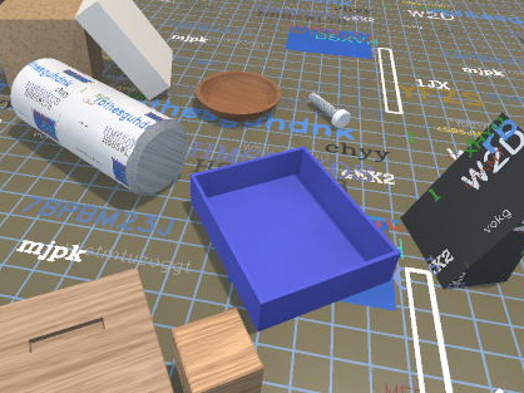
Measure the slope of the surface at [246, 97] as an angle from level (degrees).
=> about 0°
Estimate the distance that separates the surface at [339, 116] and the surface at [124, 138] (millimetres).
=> about 176 millimetres
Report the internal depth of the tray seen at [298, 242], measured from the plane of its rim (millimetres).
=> about 22 millimetres
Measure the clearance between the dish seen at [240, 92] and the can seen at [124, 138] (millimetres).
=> about 57 millimetres
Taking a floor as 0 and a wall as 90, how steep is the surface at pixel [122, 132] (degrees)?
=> about 35°
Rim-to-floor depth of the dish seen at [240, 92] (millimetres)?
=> about 11 millimetres
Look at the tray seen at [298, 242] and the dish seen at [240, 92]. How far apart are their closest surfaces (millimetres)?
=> about 64 millimetres
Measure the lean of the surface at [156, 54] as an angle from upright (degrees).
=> about 34°
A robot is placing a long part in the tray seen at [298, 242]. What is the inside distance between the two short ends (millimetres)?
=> about 97 millimetres
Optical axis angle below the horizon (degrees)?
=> about 43°
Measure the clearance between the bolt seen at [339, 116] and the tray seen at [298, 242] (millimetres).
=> about 64 millimetres
